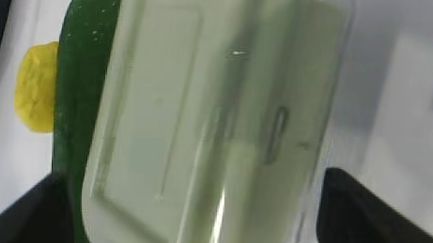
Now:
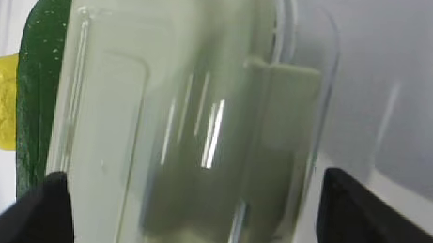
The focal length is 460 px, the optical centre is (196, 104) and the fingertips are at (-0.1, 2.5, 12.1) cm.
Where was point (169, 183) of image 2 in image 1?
[220, 98]
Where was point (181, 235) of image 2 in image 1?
[228, 143]
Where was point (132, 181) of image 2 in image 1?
[187, 105]
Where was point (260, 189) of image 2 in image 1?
[296, 98]
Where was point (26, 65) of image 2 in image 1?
[68, 45]
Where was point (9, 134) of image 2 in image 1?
[42, 115]
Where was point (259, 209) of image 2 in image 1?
[295, 115]
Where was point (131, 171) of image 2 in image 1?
[186, 97]
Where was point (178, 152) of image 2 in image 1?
[229, 73]
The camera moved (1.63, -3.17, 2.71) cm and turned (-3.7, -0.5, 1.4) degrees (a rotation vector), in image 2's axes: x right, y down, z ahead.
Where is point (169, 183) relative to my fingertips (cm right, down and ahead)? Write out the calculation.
Match in image 1: (220, 98)
Lens distortion: small
Without the rotation = (220, 98) rotated by (3.7, 0.5, -1.4) degrees = (224, 68)
Shift in y = 68 − 183 = -115 px
Pixels from centre = 68 − 104 = -36 px
Depth = (focal length × move down − pixels from centre × move ahead) ÷ shift = (460 × (-3.17) − (-36) × 2.71) ÷ (-115) = (-1458.2 − (-97.56)) ÷ (-115) = -1360.64 ÷ (-115) = 11.8 cm
Right of the camera = (x − centre x) × depth ÷ focal length = (169 − 196) × 11.8 ÷ 460 = -0.7 cm
Down from the camera = (y − centre y) × depth ÷ focal length = (183 − 104) × 11.8 ÷ 460 = 2.0 cm
From the fingertips = (right, down, depth) − fingertips = (-0.7, 2.0, 11.8) − (-0.1, 2.5, 12.1) = (-0.6, -0.5, -0.3) cm
Would the fingertips close on that exact spot? yes
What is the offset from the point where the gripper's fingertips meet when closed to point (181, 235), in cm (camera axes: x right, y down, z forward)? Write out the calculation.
Match in image 1: (228, 143)
Lens distortion: small
Without the rotation = (228, 143) rotated by (3.7, 0.5, -1.4) degrees = (233, 112)
Shift in y = 112 − 235 = -123 px
Pixels from centre = 112 − 104 = 8 px
Depth = (focal length × move down − pixels from centre × move ahead) ÷ shift = (460 × (-3.17) − 8 × 2.71) ÷ (-123) = (-1458.2 − 21.68) ÷ (-123) = -1479.88 ÷ (-123) = 12.0 cm
Right of the camera = (x − centre x) × depth ÷ focal length = (181 − 196) × 12.0 ÷ 460 = -0.4 cm
Down from the camera = (y − centre y) × depth ÷ focal length = (235 − 104) × 12.0 ÷ 460 = 3.4 cm
From the fingertips = (right, down, depth) − fingertips = (-0.4, 3.4, 12.0) − (-0.1, 2.5, 12.1) = (-0.3, 0.9, -0.1) cm
Would the fingertips close on that exact spot? yes
